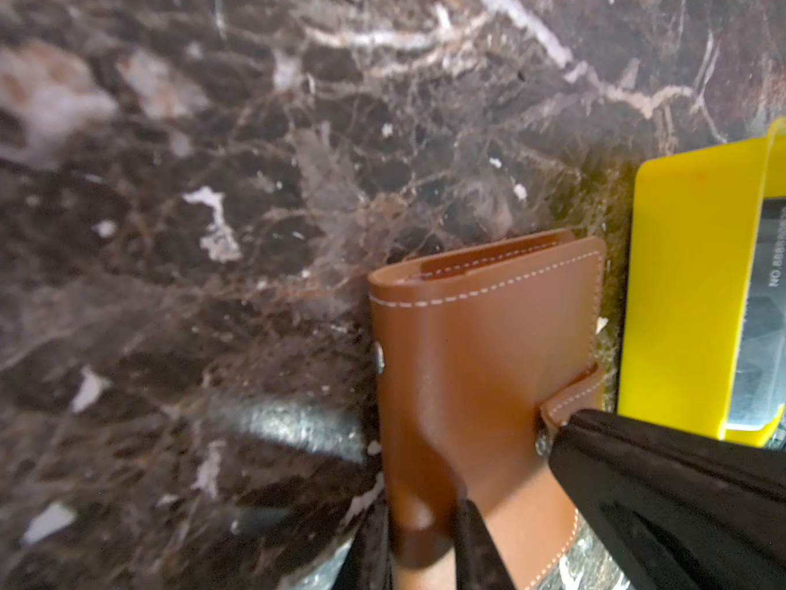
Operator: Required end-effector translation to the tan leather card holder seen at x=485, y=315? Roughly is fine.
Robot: right by 2 cm, then up by 5 cm, then forward by 1 cm
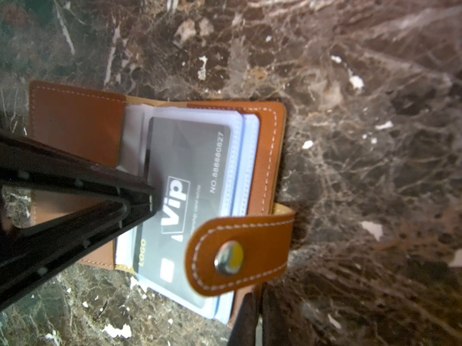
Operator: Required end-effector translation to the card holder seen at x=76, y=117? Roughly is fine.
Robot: left by 11 cm, then up by 7 cm, then forward by 6 cm
